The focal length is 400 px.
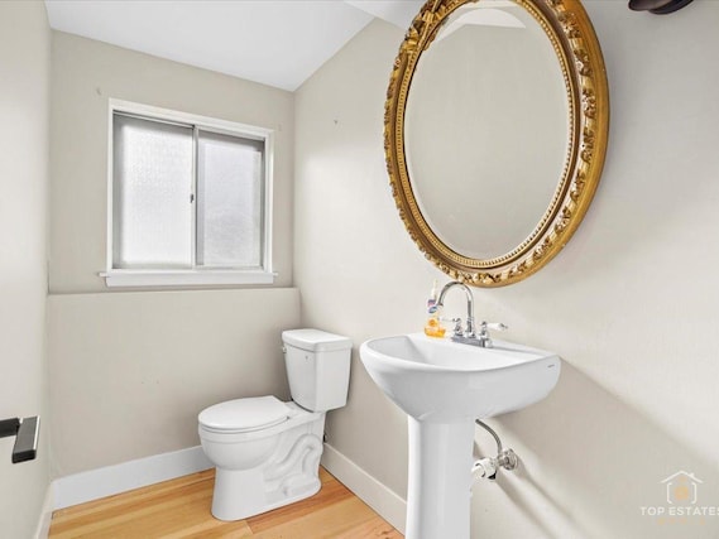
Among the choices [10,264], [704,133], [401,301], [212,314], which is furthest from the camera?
[212,314]

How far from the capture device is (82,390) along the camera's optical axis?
1939mm

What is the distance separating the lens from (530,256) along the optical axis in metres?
1.25

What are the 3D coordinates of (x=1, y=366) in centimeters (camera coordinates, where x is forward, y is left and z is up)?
(106, 98, -27)

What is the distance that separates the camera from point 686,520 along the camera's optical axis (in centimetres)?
96

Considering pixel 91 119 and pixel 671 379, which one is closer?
pixel 671 379

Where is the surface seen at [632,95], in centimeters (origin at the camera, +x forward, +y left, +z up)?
(106, -70, 45)

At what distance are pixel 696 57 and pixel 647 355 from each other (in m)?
0.71

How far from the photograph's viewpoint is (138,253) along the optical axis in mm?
2256

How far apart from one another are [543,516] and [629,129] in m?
1.14

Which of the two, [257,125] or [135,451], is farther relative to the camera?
[257,125]

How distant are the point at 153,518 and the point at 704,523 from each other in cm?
203

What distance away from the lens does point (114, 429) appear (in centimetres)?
202

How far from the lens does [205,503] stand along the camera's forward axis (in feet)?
6.37

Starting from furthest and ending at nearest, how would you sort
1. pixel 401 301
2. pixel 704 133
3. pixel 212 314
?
pixel 212 314 → pixel 401 301 → pixel 704 133

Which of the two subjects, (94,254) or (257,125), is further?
(257,125)

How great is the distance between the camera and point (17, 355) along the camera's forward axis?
3.99 ft

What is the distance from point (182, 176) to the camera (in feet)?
7.83

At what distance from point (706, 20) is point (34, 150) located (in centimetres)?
213

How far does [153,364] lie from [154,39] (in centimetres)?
171

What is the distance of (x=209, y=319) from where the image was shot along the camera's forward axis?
7.44ft

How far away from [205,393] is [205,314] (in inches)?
17.7

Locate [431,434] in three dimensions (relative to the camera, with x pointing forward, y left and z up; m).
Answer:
(1.21, -0.21, -0.49)
